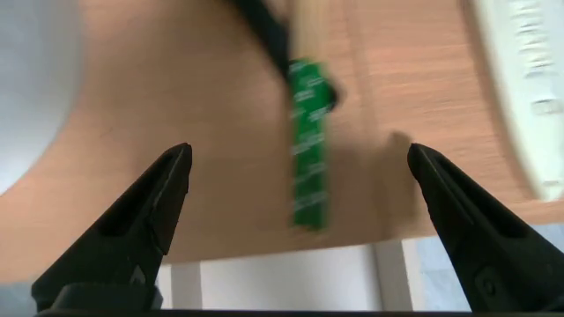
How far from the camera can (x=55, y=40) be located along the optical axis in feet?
0.487

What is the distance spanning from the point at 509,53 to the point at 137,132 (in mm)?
185

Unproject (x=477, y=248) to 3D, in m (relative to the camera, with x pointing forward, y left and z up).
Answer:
(0.083, -0.057, -0.027)

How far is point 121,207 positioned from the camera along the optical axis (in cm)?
8.5

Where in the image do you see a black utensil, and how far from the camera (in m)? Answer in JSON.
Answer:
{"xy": [264, 31], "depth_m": 0.140}

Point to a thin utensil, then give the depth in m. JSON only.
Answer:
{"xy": [310, 145], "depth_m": 0.124}

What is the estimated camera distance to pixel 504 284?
7.4cm

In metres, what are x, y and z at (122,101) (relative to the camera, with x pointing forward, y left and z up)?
(0.140, 0.078, 0.028)

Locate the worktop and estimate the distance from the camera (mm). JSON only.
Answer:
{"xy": [177, 106], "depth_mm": 139}

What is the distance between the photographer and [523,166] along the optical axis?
12.9 centimetres

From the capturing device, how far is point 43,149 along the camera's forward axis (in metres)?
0.136

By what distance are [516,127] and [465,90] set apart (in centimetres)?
2.8

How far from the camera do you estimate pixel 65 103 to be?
141 mm

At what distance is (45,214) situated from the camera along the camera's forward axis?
13.0 cm

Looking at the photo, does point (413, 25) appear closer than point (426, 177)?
No

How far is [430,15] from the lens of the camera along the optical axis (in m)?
0.150

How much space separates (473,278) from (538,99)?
10.3 cm
